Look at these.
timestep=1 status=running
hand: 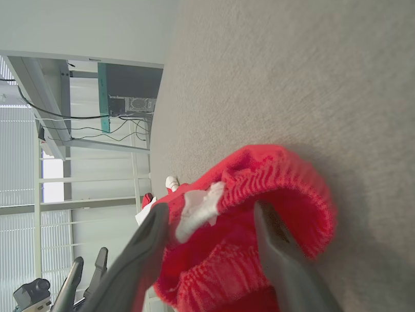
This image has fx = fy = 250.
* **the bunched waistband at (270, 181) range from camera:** 91 mm
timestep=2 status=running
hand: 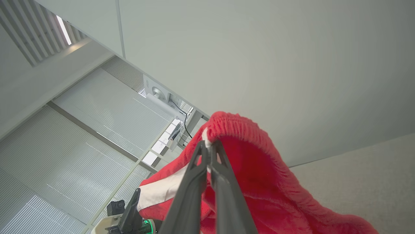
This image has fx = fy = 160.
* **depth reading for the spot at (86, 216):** 1435 mm
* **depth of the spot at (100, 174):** 1611 mm
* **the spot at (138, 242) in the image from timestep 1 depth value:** 83 mm
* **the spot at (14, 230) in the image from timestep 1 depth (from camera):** 1563 mm
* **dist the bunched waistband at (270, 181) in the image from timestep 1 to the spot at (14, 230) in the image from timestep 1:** 1978 mm
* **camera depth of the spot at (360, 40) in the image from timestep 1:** 86 mm
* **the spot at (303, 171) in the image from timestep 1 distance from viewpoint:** 92 mm
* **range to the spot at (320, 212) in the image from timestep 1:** 89 mm
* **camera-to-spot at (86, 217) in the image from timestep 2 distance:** 1433 mm
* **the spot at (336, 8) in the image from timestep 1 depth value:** 95 mm
